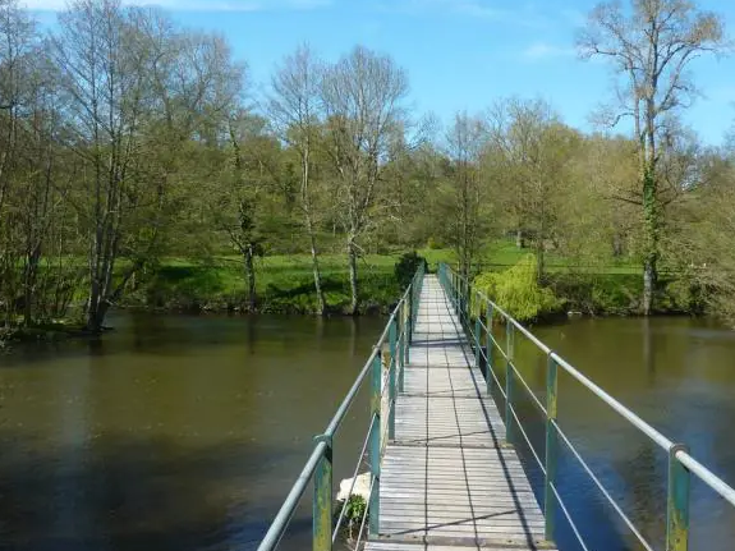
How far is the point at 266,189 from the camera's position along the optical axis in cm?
3245

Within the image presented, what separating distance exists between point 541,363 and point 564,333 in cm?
567

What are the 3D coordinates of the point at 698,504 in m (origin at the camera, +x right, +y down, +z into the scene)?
(4.38, 3.02, 10.44)

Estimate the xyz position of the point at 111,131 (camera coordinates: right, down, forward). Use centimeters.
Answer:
(-801, -453, 2423)

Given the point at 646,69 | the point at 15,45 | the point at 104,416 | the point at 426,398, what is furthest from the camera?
the point at 646,69

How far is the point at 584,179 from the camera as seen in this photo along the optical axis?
35308 millimetres

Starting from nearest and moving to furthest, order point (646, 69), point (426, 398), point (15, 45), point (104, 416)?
point (426, 398) < point (104, 416) < point (15, 45) < point (646, 69)

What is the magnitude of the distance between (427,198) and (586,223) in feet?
22.1

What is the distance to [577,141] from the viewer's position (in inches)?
1994

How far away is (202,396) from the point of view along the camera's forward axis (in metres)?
16.3

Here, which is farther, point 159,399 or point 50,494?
point 159,399

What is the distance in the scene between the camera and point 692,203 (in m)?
33.1

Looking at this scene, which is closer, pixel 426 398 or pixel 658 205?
pixel 426 398

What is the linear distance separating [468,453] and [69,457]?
7.46m

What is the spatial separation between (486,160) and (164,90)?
53.4ft

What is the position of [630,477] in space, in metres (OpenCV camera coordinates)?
(3.82, 2.93, 11.43)

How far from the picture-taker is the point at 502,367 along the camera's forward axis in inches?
801

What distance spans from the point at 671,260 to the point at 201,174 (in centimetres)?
1868

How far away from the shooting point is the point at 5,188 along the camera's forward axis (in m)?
22.1

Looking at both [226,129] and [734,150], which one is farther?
[226,129]

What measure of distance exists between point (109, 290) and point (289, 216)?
8310 millimetres

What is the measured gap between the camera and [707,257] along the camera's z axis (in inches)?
1130

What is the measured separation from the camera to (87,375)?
1822 centimetres
